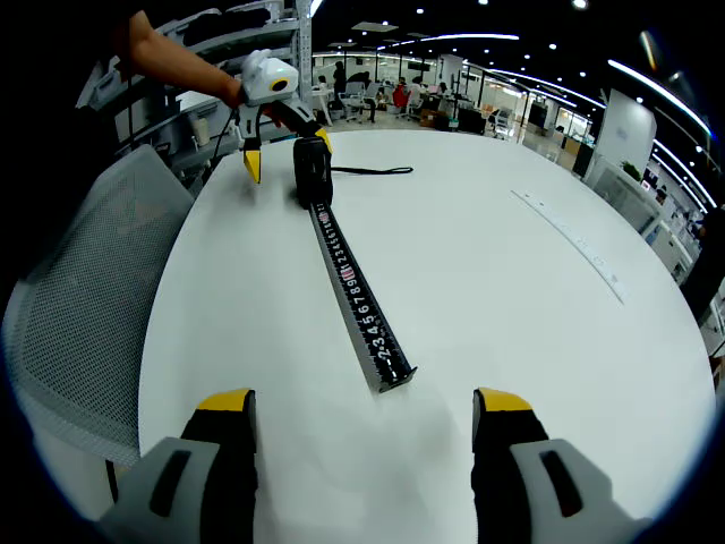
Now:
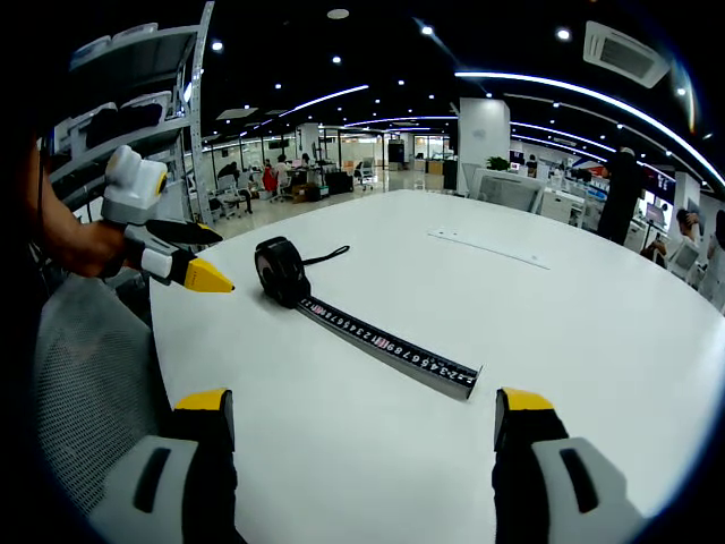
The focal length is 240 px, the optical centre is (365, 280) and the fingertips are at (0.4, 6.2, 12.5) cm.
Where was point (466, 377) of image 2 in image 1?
[395, 367]
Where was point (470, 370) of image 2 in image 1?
[406, 362]
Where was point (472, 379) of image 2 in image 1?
[402, 374]
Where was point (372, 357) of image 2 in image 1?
[330, 284]
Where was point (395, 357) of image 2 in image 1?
[345, 296]
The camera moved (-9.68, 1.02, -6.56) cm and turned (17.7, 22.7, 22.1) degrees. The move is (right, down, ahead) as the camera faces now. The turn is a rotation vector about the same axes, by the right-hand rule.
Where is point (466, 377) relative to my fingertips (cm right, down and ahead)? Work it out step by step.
In image 1: (395, 367)
Lens distortion: too large to triangulate
Depth by eye ≈ 18.9 cm
Right of the camera ≈ 9.1 cm
Down from the camera ≈ 8.7 cm
Offset = (right, down, depth) - fingertips = (9.1, 8.7, 18.9) - (0.4, 6.2, 12.5) = (8.7, 2.5, 6.4) cm
Between the fingers? no
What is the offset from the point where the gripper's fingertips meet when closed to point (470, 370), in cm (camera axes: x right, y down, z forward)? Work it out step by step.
In image 1: (406, 362)
Lens distortion: too large to triangulate
Depth by eye ≈ 19.4 cm
Right of the camera ≈ 9.6 cm
Down from the camera ≈ 8.2 cm
Offset = (right, down, depth) - fingertips = (9.6, 8.2, 19.4) - (0.4, 6.2, 12.5) = (9.2, 2.0, 6.9) cm
Between the fingers? no
